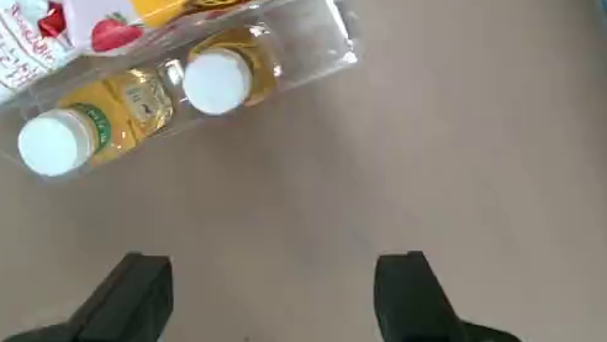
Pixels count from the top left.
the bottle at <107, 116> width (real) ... 5.7 centimetres
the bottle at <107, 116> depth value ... 34.2 centimetres
